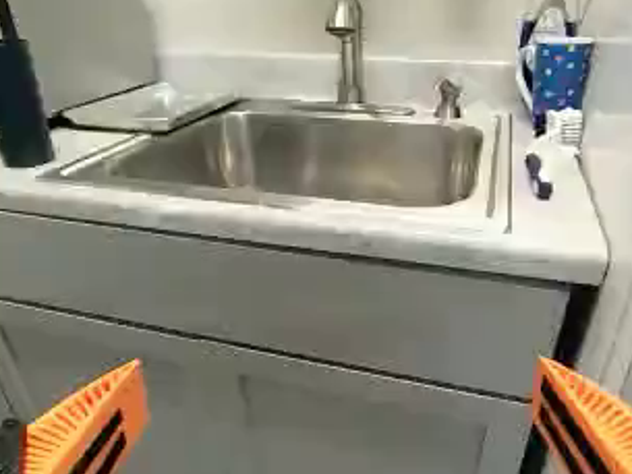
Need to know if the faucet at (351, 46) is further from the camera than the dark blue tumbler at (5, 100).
yes
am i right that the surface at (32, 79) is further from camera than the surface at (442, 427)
yes
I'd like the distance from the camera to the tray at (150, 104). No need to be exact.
It's 41 in away.
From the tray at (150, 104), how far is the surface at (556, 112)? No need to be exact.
They're about 30 in apart.
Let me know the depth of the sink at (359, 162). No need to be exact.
It's 37 in away.
